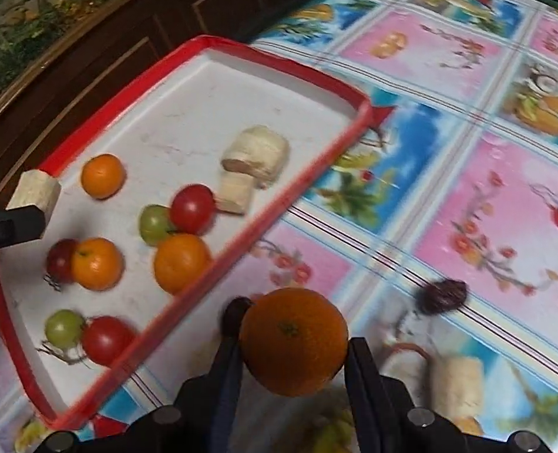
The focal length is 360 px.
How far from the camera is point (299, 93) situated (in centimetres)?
27.5

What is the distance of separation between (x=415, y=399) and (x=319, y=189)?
0.139 m

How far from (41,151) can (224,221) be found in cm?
82.8

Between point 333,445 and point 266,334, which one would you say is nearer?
point 266,334

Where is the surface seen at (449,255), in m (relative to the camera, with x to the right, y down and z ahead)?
(0.094, 0.015, 0.184)

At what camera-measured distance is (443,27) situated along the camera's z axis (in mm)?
307

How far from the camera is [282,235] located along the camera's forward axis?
0.218 meters

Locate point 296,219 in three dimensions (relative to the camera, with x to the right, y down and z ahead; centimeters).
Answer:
(1.1, -0.5, 22.2)

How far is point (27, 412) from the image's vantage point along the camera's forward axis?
188mm

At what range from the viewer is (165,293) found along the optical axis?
211 millimetres

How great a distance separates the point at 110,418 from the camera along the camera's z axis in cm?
18.0

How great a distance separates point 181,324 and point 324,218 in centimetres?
10.7

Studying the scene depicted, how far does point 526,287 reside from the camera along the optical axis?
0.162 metres

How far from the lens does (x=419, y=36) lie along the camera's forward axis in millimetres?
302

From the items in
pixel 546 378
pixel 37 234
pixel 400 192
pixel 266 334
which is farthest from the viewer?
pixel 400 192

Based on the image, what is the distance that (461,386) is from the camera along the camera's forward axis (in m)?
0.129

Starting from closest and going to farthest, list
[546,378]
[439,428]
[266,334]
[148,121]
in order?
[439,428] → [266,334] → [546,378] → [148,121]

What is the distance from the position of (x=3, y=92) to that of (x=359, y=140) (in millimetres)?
875

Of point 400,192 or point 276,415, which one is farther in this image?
point 400,192

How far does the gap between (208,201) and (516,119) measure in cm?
23.1

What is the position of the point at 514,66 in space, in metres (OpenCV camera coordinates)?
(0.213, -0.154, 0.257)

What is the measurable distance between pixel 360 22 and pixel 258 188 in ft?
0.752

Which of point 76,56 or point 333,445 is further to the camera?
point 76,56
